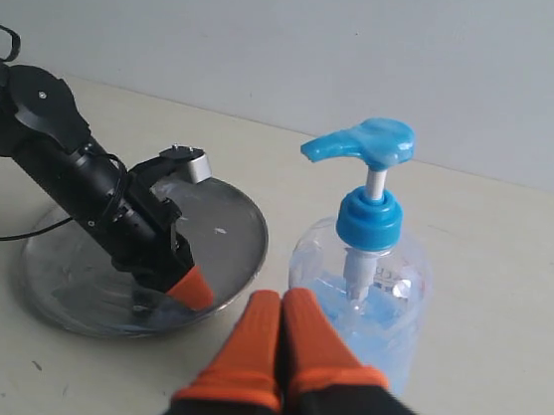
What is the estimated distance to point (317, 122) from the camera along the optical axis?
74.4 cm

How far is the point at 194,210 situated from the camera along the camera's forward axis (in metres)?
0.605

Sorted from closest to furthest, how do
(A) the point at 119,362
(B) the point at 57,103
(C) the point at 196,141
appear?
1. (B) the point at 57,103
2. (A) the point at 119,362
3. (C) the point at 196,141

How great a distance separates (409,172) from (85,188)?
1.480 ft

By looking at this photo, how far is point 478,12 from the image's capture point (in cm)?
56.2

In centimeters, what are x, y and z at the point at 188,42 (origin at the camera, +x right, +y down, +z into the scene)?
(-13.6, -25.5, 75.0)

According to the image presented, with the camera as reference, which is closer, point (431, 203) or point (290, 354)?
point (290, 354)

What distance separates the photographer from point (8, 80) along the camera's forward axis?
1.151 ft

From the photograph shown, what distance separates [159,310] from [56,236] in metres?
0.166

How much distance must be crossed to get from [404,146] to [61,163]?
268 mm

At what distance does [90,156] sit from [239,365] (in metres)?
0.343

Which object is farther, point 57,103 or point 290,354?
point 57,103

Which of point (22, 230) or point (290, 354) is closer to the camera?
point (290, 354)

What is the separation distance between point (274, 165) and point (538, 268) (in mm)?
348

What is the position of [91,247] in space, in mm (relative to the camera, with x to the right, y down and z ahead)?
(-206, 44, 548)

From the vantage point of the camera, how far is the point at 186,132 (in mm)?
752

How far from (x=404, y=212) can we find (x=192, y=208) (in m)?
0.265

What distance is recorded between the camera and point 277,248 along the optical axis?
561mm

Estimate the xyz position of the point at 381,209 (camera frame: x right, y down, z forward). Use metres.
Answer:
(0.055, 0.001, 0.261)

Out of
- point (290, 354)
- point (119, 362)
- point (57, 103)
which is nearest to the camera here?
point (290, 354)

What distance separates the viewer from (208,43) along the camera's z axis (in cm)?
73.7

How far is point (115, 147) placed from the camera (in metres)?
0.712

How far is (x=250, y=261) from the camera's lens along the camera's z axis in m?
0.537
